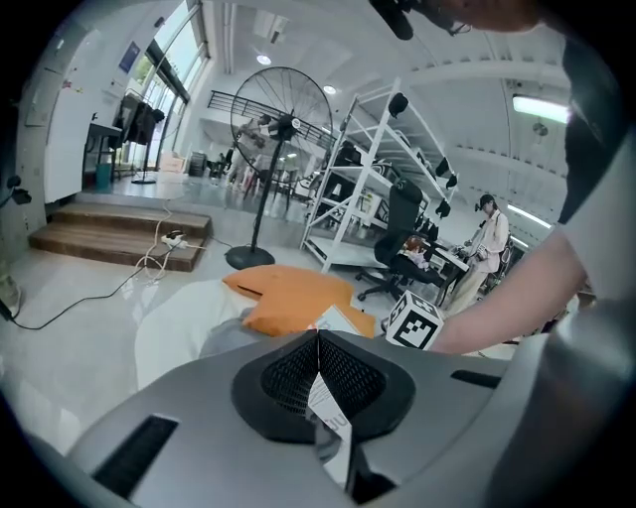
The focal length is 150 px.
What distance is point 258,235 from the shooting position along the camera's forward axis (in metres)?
1.599

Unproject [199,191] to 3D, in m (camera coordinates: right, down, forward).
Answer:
(-1.625, -0.900, 1.657)

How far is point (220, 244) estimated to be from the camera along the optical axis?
126.8 centimetres

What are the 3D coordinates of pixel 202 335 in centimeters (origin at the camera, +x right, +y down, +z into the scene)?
(-35.2, 24.1, 36.1)

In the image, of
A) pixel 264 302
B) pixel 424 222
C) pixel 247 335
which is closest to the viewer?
pixel 247 335

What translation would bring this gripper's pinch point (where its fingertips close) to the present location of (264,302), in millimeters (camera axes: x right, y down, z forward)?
(-154, 72, 286)

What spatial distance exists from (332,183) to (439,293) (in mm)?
1966

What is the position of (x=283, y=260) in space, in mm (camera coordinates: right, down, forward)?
(-336, 33, 1468)

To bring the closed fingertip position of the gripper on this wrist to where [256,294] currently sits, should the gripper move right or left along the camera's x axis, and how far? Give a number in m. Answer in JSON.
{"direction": "left", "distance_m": 0.240}

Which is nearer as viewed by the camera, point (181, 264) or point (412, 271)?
point (181, 264)

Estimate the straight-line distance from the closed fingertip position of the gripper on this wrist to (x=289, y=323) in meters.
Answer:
0.281

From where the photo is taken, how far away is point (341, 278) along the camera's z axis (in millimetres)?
1543

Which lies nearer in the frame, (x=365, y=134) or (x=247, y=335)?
(x=247, y=335)

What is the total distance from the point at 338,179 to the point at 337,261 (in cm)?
124.8

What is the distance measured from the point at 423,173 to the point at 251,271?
81.54 inches

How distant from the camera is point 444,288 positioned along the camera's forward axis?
4.502 ft

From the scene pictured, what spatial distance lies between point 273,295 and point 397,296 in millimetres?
1286

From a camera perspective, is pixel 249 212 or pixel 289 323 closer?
pixel 289 323

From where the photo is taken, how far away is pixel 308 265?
60.95 inches

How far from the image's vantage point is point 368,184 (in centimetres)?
153.7

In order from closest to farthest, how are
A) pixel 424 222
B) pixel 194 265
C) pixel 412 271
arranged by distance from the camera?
pixel 194 265, pixel 412 271, pixel 424 222

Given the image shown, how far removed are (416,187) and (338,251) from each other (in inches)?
43.54

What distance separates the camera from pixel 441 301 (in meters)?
1.719

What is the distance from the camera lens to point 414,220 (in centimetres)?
143.2

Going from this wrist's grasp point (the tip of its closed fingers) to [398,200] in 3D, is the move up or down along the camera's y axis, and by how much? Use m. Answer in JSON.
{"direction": "up", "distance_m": 0.584}

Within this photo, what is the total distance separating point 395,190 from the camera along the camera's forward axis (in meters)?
1.237

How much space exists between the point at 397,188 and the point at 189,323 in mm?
1696
